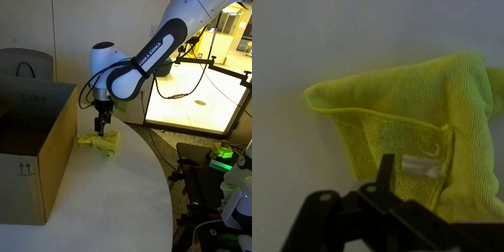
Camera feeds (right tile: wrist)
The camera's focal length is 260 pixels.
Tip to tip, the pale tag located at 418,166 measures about 0.040 metres.
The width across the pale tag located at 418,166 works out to 0.019 metres.
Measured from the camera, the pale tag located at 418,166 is 0.267 metres away.
